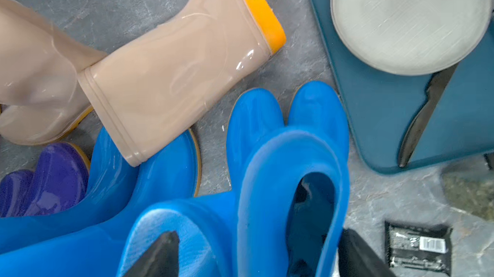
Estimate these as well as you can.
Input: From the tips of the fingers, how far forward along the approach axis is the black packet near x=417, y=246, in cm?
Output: Around 13.5 cm
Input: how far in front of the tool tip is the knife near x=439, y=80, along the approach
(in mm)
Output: Around 254 mm
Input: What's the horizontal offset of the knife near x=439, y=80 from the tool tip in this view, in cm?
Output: Right 24.8 cm
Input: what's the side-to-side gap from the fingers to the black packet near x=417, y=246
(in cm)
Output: Right 19.6 cm
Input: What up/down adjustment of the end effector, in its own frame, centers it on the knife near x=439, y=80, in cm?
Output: Down 3.9 cm
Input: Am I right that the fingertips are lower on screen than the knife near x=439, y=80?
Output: Yes
